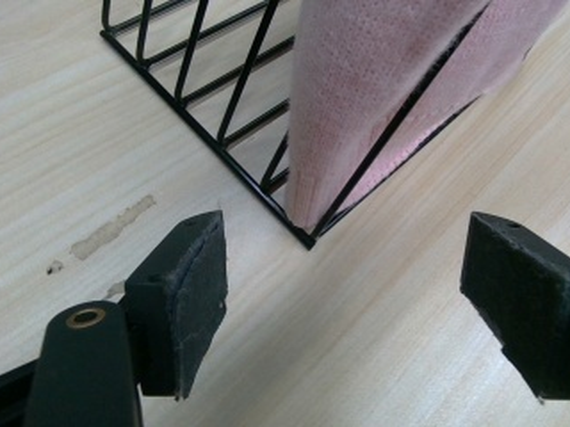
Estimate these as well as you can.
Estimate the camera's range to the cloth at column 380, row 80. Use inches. Approx. 3.7 in.
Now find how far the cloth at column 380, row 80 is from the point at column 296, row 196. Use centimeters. Approx. 6.0 cm.
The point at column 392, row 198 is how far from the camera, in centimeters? Approx. 18.7 cm.
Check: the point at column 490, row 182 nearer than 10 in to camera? Yep.
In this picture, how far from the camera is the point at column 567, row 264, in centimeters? Approx. 7.0 cm.
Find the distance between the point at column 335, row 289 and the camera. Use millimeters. Approx. 167 mm.
